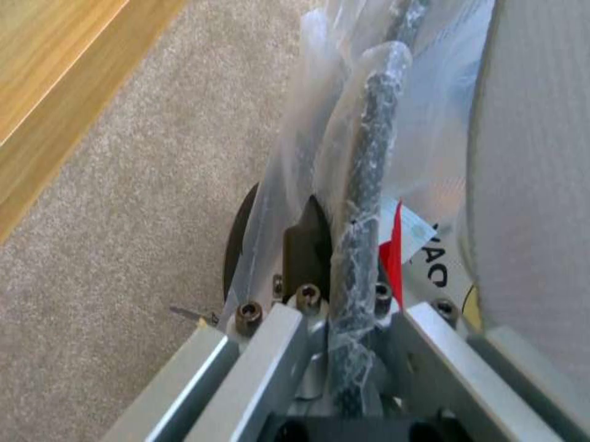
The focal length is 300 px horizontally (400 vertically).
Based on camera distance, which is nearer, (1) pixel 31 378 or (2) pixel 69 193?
(1) pixel 31 378

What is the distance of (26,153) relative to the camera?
1.103ft

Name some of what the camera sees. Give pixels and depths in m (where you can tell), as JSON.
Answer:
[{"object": "beige carpet", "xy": [122, 202], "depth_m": 0.412}, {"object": "crinkled liner bag", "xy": [319, 141]}]

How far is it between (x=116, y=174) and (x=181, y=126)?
0.354 feet

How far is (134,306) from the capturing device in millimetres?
381

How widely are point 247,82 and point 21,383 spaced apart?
43.4cm

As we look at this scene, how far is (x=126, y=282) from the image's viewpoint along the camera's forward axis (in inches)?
15.22

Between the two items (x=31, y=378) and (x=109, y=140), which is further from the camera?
(x=109, y=140)

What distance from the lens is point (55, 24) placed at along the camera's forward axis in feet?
1.150

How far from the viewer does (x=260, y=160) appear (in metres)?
0.487

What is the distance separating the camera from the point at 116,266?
38.8 centimetres

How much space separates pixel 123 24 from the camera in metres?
0.401

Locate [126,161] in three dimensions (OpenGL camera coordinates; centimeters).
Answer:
(-23.9, 6.7, -42.8)

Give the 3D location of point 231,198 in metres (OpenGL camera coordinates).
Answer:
(-0.094, 0.028, -0.458)

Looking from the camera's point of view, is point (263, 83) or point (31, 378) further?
point (263, 83)

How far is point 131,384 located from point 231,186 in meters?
0.237

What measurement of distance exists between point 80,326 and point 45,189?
14.6cm

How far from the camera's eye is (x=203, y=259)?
1.382 ft
